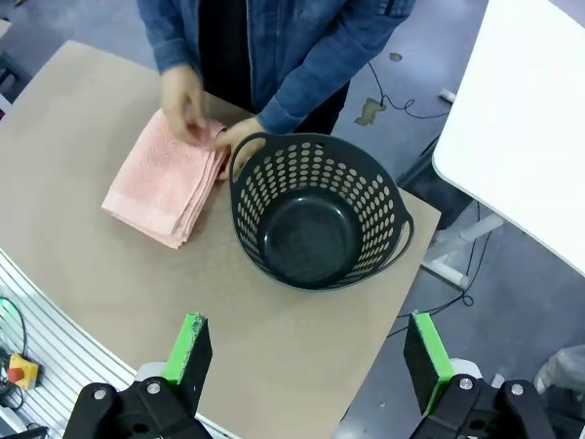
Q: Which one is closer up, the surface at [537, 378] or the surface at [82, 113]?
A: the surface at [82, 113]
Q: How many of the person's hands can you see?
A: Two hands
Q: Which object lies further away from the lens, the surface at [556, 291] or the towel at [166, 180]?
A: the surface at [556, 291]
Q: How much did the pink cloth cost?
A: I can't tell from the photo.
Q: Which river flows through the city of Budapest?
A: The Danube flows through Budapest.
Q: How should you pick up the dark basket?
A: Grip it by a handle or the rim and lift it slowly so it stays level.
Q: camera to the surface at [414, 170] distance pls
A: 152.4 cm
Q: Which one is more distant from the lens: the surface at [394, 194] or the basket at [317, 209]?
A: the basket at [317, 209]
